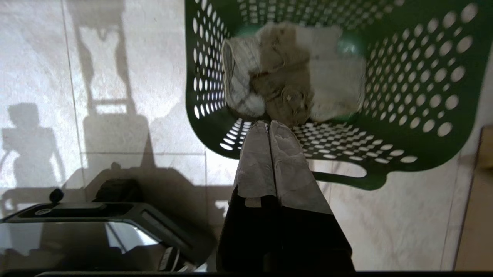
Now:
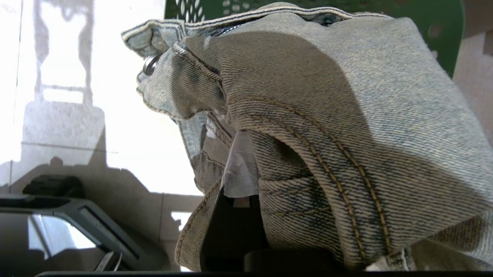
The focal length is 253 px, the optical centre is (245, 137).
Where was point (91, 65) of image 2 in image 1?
[129, 78]
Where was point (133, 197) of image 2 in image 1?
[181, 191]
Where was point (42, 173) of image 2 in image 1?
[106, 177]
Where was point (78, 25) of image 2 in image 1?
[113, 43]
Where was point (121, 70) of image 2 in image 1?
[155, 80]
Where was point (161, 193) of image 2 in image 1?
[205, 185]
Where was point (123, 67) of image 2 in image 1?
[156, 77]
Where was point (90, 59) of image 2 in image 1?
[127, 73]
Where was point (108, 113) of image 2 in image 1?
[150, 120]
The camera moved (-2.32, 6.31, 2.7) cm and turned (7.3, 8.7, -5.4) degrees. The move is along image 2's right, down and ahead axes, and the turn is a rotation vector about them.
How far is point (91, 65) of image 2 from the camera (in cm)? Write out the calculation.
Same point in image 1: (129, 78)
Lens distortion: small
Corrected for the turn = (129, 78) rotated by (-7.3, -8.7, 5.4) degrees = (88, 95)
Disparity in y = 95 − 65 = 30 px
Pixels from centre = 95 − 137 = -42 px
Depth = (focal length × move down − pixels from centre × move ahead) ÷ disparity = (253 × 6.31 − (-42) × 2.7) ÷ 30 = (1596.43 − (-113.4)) ÷ 30 = 1709.83 ÷ 30 = 57.0 cm
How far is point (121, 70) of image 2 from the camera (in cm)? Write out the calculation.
Same point in image 1: (155, 80)
Lens distortion: small
Corrected for the turn = (155, 80) rotated by (-7.3, -8.7, 5.4) degrees = (116, 100)
Disparity in y = 100 − 70 = 30 px
Pixels from centre = 100 − 137 = -37 px
Depth = (focal length × move down − pixels from centre × move ahead) ÷ disparity = (253 × 6.31 − (-37) × 2.7) ÷ 30 = (1596.43 − (-99.9)) ÷ 30 = 1696.33 ÷ 30 = 56.5 cm
